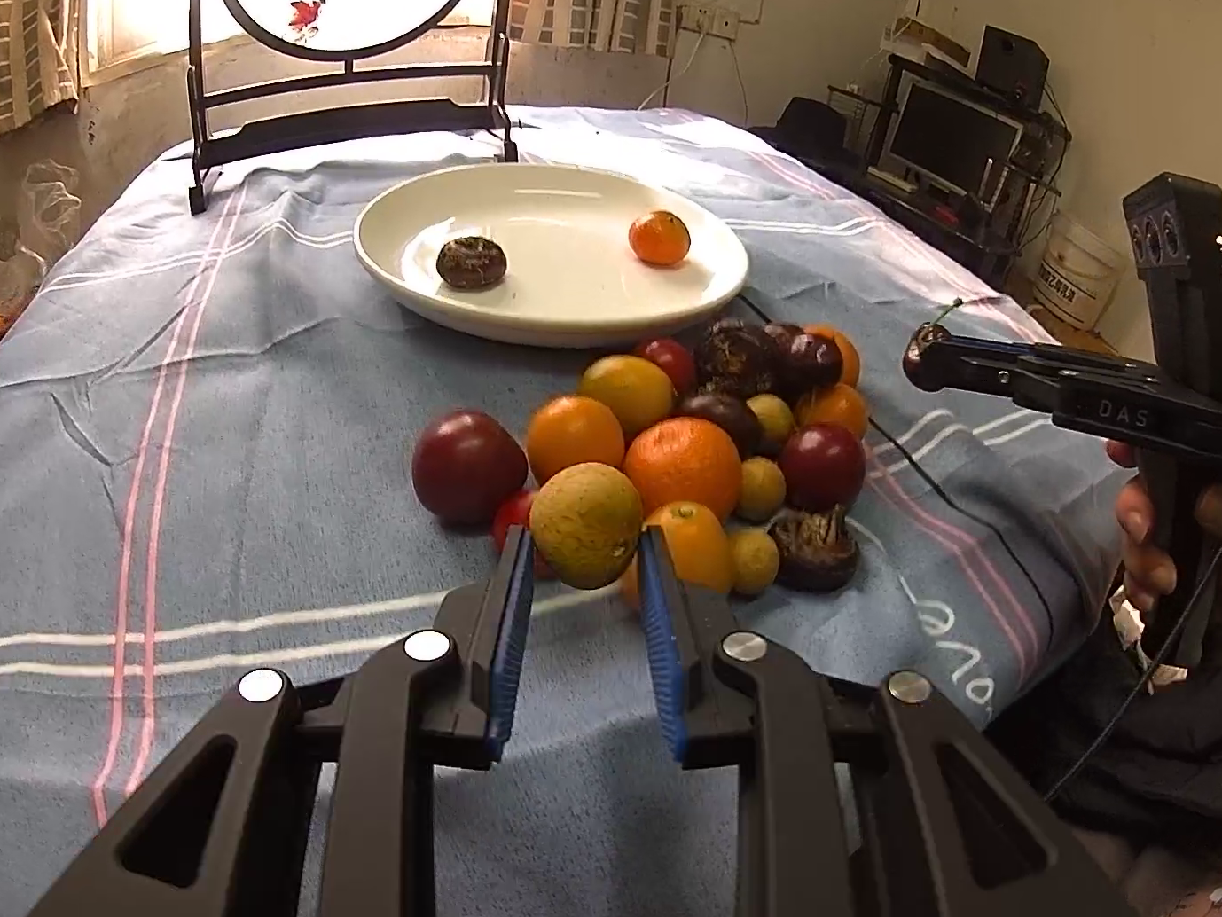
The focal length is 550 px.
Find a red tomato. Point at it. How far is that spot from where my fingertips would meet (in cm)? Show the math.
Where the fingertips would meet: pixel (582, 552), depth ≈ 13.1 cm
Red tomato: pixel (676, 361), depth ≈ 25.3 cm
Ahead = object depth − fingertip depth = 25.3 − 13.1 = 12.2 cm
Right of the fingertips ≈ 4.4 cm
Down from the fingertips ≈ -5.8 cm
Total distance = √(ahead² + right² + down²) = √(12.2² + 4.4² + (-5.8)²) = 14.2 cm
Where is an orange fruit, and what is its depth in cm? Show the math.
Position in the image: (685, 457)
Edges: (624, 457), (740, 473)
Size in the image = √((740 − 624)² + (473 − 457)²) = 117 px
Actual size ≈ 4.3 cm
Depth = focal length × actual size / size in the image = 550 × 4.3 / 117 = 20.2 cm
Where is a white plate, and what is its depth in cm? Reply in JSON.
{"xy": [572, 289], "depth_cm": 33.1}
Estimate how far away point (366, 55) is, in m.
0.464
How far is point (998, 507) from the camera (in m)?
0.212
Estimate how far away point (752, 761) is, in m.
0.064
